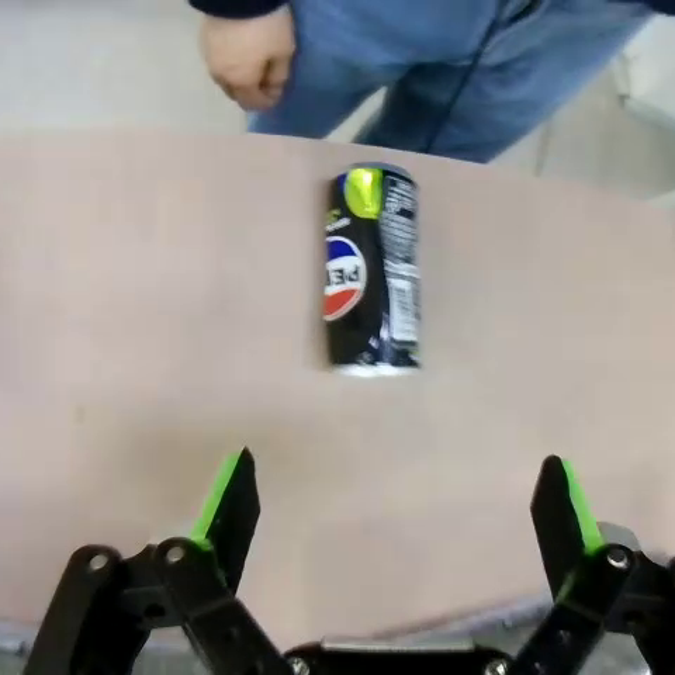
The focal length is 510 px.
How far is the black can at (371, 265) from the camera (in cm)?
27.1
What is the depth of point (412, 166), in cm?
32.7
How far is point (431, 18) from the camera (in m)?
0.34
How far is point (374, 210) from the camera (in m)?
0.26
